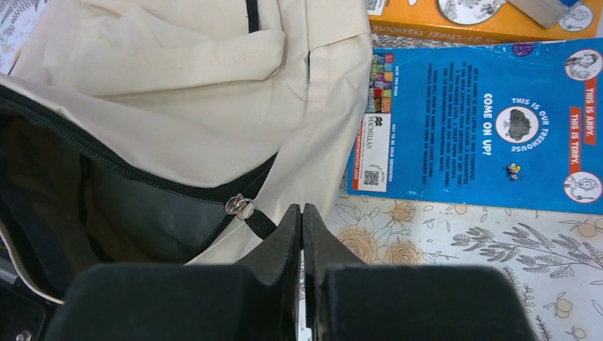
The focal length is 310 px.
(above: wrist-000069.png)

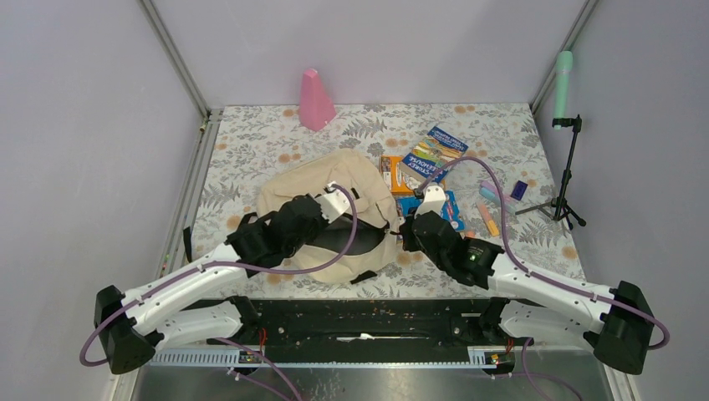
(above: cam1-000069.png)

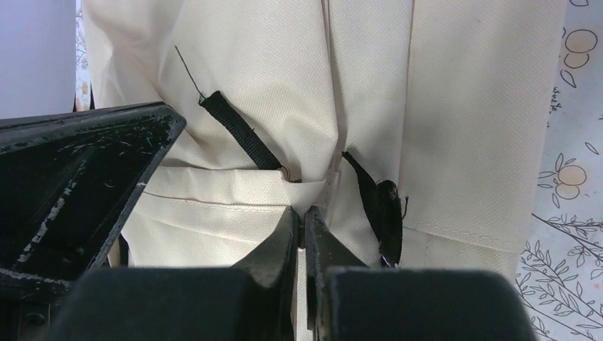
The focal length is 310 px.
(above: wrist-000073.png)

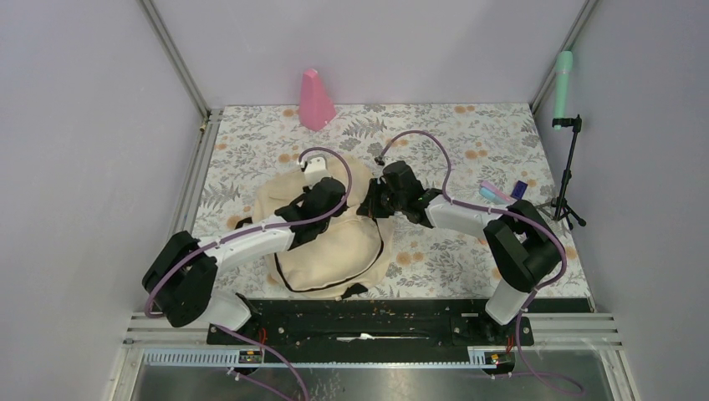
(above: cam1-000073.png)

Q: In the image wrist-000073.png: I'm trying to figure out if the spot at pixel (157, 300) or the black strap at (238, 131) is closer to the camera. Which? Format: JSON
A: {"answer": "spot at pixel (157, 300)"}
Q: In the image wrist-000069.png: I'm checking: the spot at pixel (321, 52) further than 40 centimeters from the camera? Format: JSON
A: {"answer": false}
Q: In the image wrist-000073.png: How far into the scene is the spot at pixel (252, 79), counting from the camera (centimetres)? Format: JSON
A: {"answer_cm": 14}
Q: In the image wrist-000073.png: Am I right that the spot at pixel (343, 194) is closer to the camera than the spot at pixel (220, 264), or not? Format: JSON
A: {"answer": true}
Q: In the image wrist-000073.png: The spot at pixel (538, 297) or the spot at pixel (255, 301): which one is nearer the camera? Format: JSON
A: {"answer": "spot at pixel (255, 301)"}
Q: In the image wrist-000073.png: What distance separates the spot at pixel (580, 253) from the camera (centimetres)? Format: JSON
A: {"answer_cm": 14}
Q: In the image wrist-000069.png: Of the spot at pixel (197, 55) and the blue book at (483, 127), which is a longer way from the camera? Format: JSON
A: {"answer": "spot at pixel (197, 55)"}
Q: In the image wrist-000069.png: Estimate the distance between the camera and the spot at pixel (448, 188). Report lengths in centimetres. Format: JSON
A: {"answer_cm": 24}
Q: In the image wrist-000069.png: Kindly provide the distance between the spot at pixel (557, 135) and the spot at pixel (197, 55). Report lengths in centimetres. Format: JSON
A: {"answer_cm": 30}
